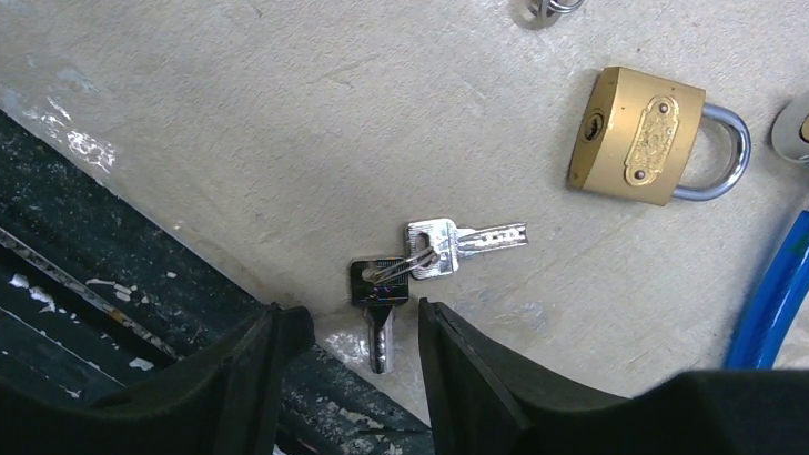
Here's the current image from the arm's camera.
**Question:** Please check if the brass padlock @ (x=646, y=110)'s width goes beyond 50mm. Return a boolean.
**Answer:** false

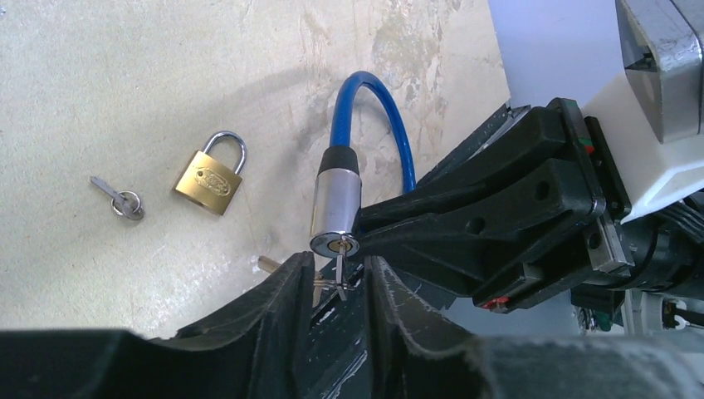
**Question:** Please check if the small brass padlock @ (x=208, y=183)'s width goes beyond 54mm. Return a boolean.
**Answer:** false

